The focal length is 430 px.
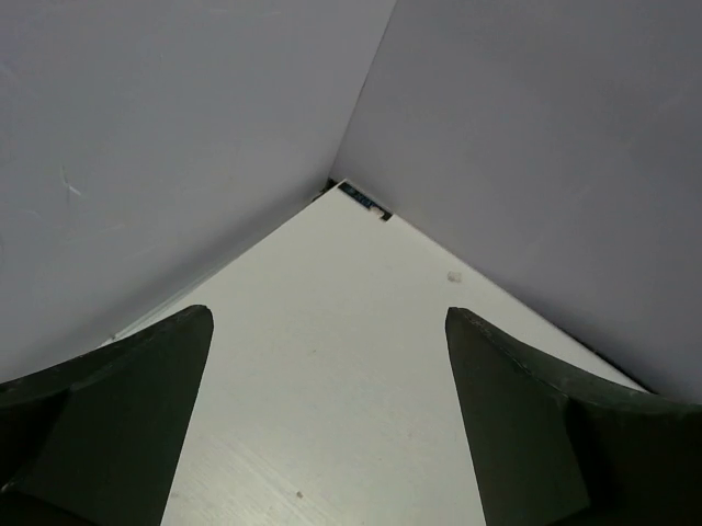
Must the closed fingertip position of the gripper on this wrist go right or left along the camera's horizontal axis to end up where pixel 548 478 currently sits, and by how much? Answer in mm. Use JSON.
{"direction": "right", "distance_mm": 42}

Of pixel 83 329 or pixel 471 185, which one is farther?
pixel 471 185

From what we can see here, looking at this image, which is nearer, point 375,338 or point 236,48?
point 236,48

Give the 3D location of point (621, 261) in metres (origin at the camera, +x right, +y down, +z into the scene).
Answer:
(0.422, -0.009, 0.646)

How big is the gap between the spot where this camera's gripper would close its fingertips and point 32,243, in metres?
0.31

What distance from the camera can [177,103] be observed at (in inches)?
14.87

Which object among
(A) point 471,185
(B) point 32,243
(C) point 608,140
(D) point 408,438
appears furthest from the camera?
(A) point 471,185

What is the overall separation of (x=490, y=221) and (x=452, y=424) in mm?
339

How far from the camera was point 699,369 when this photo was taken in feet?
2.23

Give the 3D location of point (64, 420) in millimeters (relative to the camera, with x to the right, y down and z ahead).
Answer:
(-48, 26, 73)

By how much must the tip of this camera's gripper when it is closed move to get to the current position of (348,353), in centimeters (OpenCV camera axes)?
(1.3, 9.6, 41.2)

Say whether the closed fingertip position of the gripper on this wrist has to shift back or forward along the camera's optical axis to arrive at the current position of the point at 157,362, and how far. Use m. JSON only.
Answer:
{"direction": "back", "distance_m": 0.041}

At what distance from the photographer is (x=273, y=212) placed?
69.1 centimetres

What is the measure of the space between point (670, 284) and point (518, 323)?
22.1 centimetres

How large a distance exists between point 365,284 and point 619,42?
17.28 inches

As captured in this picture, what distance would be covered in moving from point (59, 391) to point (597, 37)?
0.64 metres

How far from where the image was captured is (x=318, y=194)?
2.691 ft

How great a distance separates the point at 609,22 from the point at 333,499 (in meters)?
0.62

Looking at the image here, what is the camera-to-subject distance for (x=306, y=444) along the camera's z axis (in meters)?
0.47

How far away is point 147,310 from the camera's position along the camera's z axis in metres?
0.54

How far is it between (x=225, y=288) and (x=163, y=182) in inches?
6.99

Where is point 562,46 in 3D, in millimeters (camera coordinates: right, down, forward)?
(274, -276, 532)

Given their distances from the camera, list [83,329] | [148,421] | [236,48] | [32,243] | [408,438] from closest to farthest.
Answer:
[148,421], [32,243], [236,48], [83,329], [408,438]

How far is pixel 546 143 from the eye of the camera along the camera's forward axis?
1.981ft

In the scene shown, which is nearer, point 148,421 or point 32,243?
point 148,421

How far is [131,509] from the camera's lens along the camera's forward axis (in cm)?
9.6

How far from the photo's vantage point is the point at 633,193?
586mm
